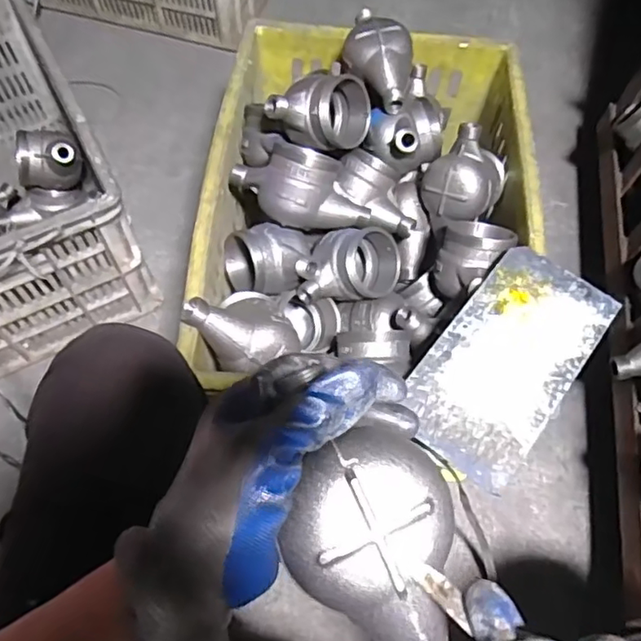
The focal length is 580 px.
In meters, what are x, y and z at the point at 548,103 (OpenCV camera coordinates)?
(0.440, -0.418, 1.128)

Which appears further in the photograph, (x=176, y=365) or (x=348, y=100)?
(x=348, y=100)

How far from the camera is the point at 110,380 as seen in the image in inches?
15.43

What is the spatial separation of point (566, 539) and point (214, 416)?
68.4cm

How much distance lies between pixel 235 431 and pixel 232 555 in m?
0.050

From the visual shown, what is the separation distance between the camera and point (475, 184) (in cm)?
67.2

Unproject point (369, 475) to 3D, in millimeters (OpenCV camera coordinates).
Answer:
(21, 66, 251)

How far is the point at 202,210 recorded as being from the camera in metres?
0.616

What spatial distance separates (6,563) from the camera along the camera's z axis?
0.367 meters

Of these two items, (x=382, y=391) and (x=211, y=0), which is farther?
(x=211, y=0)

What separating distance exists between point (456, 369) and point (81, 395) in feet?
1.053

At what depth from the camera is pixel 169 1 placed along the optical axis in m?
1.095

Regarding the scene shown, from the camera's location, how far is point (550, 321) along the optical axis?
56.6cm

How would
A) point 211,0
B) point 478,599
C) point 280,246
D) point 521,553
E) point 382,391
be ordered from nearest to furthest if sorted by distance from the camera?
point 478,599 → point 382,391 → point 280,246 → point 521,553 → point 211,0

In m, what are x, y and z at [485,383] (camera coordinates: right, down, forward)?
(0.151, 0.058, 0.536)

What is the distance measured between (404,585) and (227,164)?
0.518 m

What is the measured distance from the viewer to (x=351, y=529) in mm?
248

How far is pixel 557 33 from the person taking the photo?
3.907 ft

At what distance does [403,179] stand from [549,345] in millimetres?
307

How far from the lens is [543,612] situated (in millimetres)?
793

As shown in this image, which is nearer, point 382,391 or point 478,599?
point 478,599

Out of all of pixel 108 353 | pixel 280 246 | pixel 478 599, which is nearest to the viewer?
pixel 478 599

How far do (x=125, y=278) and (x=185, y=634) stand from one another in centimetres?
64.3
